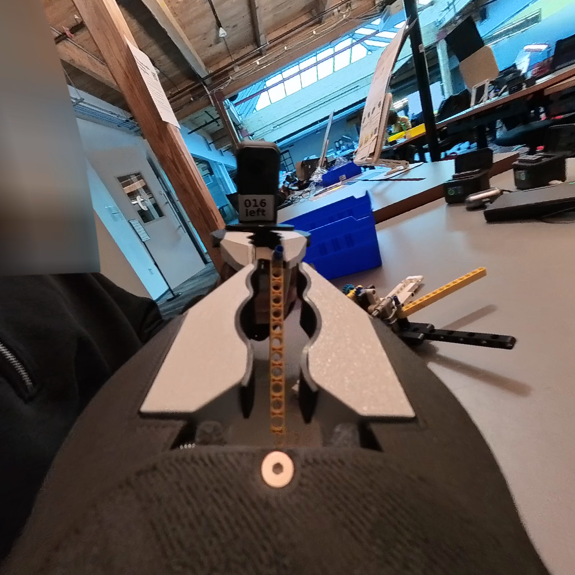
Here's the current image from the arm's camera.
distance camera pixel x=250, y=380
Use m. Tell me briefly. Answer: Relative to the camera, pixel x=250, y=380 sits at a depth of 0.07 metres.
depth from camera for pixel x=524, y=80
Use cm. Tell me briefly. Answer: In camera coordinates, pixel x=524, y=80 has a depth of 183 centimetres.
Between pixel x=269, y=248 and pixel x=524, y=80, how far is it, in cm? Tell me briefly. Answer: Between pixel x=524, y=80 and pixel x=269, y=248, the distance is 264 centimetres.
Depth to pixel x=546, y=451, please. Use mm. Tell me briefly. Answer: Looking through the camera, pixel x=546, y=451 is about 159 millimetres away.
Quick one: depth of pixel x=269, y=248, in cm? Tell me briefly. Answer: From the lens, pixel x=269, y=248 is about 26 centimetres away.
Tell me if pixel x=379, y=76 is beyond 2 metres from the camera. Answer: no
